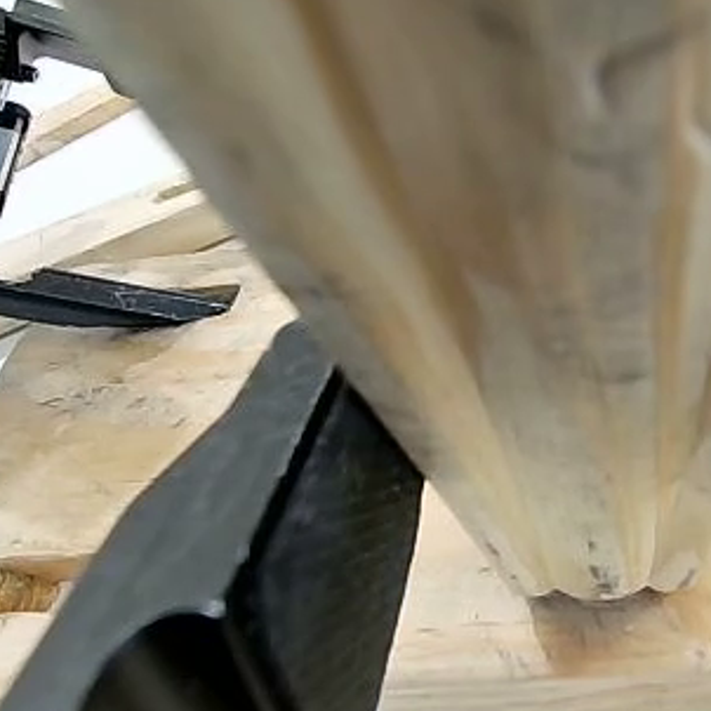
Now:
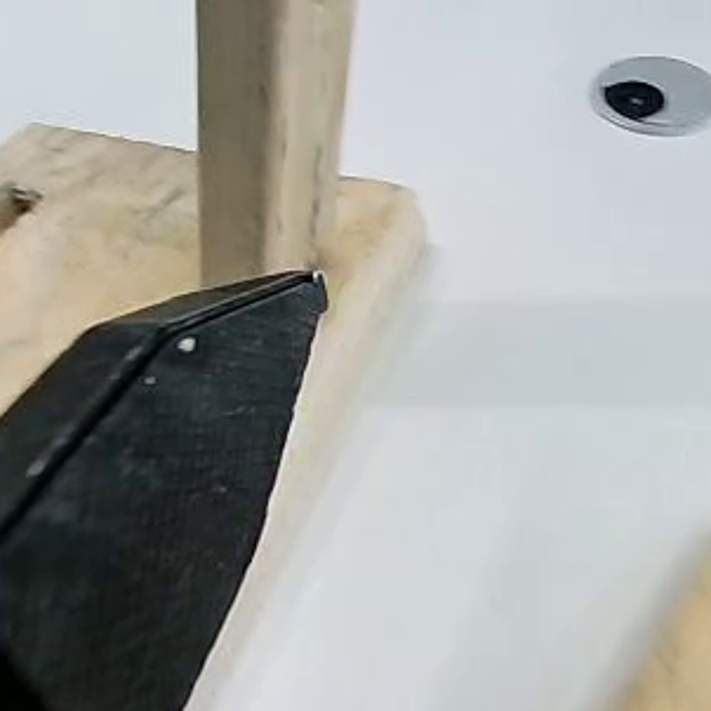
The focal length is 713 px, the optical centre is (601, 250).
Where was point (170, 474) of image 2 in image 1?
on the gripper
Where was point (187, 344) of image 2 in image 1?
on the gripper
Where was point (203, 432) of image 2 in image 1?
on the gripper
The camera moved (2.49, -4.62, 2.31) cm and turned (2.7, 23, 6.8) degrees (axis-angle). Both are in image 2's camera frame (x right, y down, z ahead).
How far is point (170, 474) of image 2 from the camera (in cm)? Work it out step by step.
In image 1: it moves with the camera, so can't triangulate
Depth by eye: about 6.6 cm
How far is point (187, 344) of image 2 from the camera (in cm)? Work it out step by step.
In image 1: it moves with the camera, so can't triangulate
Depth by eye: about 7.0 cm
